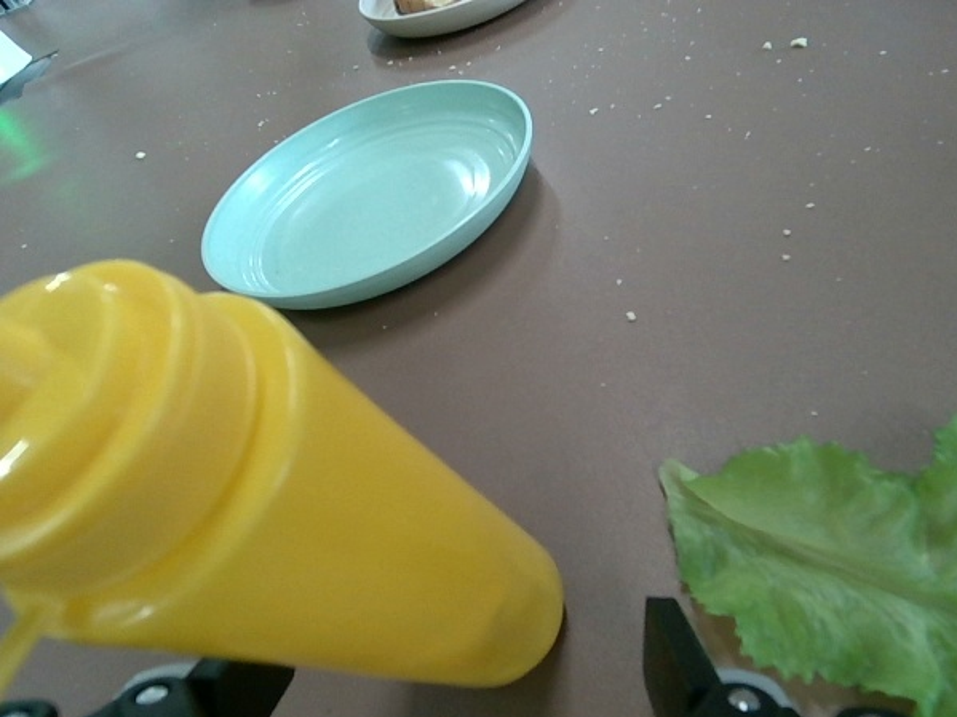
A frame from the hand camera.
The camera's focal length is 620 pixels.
**Question:** If the wrist camera were remounted upside down, on which side of the gripper would the green lettuce leaf show up in its photos, right or left?
**Answer:** left

**Question:** If the gripper moved left, as seen from its wrist camera, would that carry it toward the green lettuce leaf?
**Answer:** no

